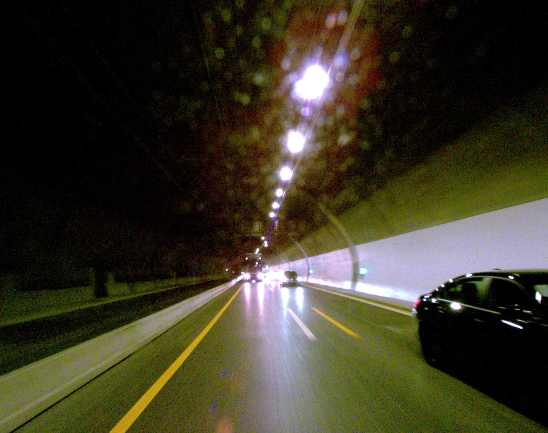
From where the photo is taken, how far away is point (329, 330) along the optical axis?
29.2 feet

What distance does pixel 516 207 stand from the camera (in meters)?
9.07

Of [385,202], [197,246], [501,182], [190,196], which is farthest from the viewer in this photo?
[197,246]

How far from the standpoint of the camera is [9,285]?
13.2 m

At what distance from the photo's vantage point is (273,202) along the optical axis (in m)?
30.4

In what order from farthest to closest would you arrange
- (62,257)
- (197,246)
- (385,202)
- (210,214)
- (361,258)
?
(197,246)
(210,214)
(361,258)
(62,257)
(385,202)

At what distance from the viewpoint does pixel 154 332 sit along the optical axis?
7599mm

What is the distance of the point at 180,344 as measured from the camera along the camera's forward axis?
295 inches

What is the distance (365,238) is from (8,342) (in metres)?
17.6

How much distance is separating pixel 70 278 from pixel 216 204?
16983 millimetres

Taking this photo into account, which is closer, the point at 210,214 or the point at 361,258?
the point at 361,258

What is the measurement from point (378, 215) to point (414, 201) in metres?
3.82

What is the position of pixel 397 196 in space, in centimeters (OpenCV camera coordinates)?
(493, -75, 1447)

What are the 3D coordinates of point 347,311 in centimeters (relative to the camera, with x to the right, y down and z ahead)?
(274, 358, 1270)

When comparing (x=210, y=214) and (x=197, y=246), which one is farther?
(x=197, y=246)

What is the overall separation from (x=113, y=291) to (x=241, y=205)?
14.9 metres

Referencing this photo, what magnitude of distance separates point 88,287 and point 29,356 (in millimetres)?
13938

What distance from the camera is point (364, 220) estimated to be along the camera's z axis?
1943cm

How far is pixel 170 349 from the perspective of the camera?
7032mm

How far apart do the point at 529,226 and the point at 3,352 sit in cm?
1281

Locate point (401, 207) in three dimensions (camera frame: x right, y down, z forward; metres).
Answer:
(5.23, -0.31, 14.74)

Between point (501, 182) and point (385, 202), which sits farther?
point (385, 202)

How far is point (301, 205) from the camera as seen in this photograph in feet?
88.7
